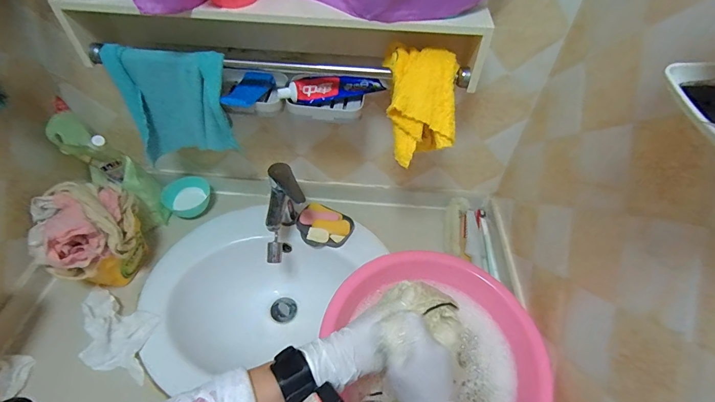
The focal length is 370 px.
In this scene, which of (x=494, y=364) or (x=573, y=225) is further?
(x=494, y=364)

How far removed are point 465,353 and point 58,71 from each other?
887 millimetres

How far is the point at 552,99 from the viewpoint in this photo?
0.625 metres

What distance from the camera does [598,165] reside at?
48.8 cm

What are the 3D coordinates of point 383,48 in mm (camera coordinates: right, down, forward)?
(43, -252, 614)

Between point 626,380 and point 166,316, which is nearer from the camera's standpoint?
point 626,380

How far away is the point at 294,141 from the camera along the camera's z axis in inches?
31.06

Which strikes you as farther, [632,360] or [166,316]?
[166,316]

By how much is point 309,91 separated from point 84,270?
1.562ft

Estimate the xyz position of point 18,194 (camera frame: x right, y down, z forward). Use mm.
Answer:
(-616, -12, 676)

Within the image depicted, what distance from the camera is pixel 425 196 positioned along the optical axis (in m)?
0.871

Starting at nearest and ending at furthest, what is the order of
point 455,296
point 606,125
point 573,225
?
1. point 606,125
2. point 573,225
3. point 455,296

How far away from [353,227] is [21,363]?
24.31 inches

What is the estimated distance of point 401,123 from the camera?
533 millimetres

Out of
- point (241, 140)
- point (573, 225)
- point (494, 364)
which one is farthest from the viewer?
point (241, 140)

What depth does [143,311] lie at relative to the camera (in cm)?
70.4

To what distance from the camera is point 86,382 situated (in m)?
0.648

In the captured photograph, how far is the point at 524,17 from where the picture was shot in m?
0.571

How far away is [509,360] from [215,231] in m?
0.630

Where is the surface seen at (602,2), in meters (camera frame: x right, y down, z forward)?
(0.329, -0.267, 0.500)

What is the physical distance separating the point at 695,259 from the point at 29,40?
0.964 meters

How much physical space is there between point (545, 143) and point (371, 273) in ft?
1.228

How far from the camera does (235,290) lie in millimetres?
810
